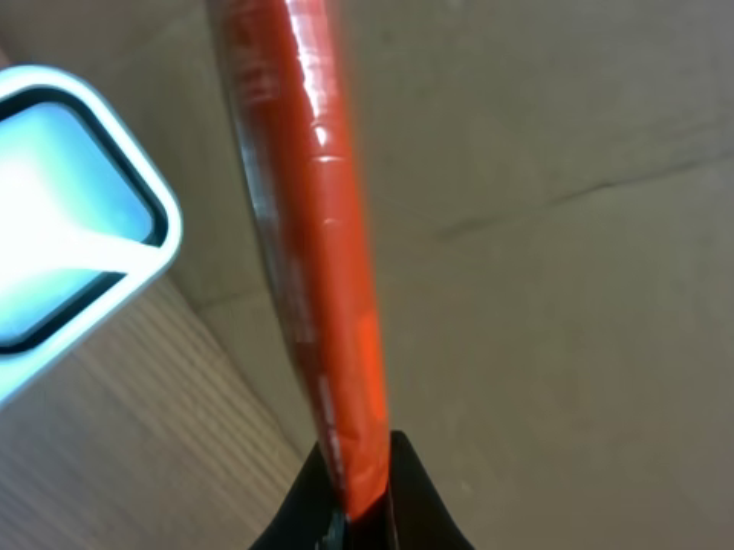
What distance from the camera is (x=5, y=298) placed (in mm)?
165

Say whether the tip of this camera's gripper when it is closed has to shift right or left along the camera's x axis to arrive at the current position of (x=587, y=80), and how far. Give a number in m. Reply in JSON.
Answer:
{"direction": "right", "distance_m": 0.086}

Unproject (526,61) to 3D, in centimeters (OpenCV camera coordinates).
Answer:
(6.4, -8.5, 19.6)

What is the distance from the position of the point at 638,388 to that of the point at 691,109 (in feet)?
0.477

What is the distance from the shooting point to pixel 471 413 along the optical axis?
30.7 centimetres

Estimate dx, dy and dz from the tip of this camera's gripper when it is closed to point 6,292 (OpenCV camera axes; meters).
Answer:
(-0.121, -0.028, 0.070)

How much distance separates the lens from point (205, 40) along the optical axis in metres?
0.235

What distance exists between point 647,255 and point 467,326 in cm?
9.6

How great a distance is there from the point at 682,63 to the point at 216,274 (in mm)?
262

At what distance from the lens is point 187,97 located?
0.254m

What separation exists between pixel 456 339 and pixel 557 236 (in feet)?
0.276

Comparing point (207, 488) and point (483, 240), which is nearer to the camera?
point (483, 240)

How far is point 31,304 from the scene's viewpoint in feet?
0.558

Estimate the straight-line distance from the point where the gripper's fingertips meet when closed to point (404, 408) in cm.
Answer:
23.5

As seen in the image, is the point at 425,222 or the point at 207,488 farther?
the point at 207,488

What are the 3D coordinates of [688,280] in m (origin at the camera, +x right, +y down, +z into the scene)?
(0.146, 0.002, 0.222)

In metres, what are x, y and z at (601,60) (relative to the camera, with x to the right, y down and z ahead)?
(0.090, -0.083, 0.188)

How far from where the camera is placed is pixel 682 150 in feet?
0.641

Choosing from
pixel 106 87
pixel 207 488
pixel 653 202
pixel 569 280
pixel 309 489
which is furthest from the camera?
pixel 207 488

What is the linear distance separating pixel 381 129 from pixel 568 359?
156 mm

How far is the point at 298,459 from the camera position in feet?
1.190

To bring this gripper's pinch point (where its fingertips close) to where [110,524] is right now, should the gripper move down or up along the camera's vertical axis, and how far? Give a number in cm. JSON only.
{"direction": "down", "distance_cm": 8.8}

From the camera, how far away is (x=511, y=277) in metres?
0.249

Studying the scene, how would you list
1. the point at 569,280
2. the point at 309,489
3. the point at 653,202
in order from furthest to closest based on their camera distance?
the point at 569,280 > the point at 653,202 > the point at 309,489

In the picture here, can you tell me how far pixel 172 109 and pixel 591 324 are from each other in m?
0.244

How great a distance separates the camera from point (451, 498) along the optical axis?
35.8cm
